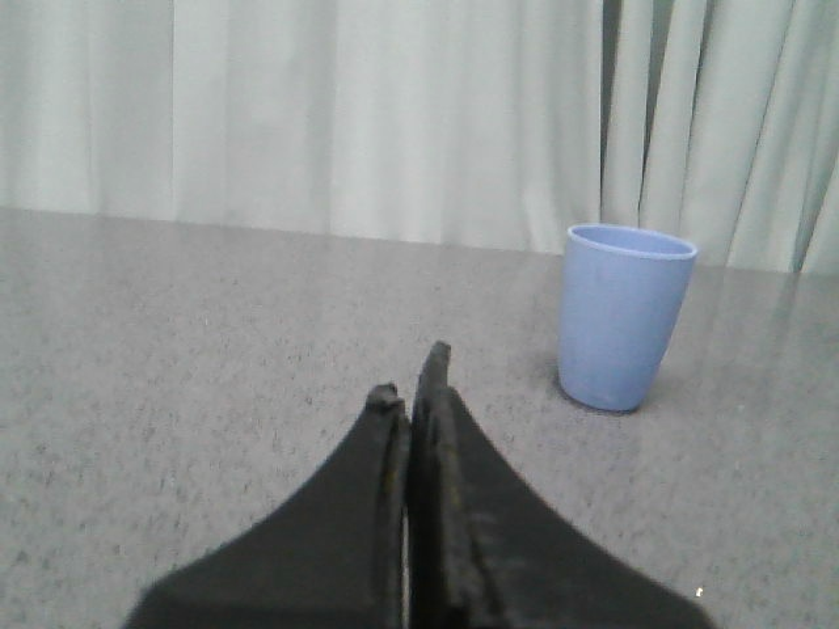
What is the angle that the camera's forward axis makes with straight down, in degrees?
~70 deg
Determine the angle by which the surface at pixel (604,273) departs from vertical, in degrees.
~4 deg
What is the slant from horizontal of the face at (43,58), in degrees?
~89 deg
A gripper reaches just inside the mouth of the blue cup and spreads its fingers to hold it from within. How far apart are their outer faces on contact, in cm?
~7.3 cm
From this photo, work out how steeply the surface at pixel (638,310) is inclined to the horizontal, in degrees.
~84 deg
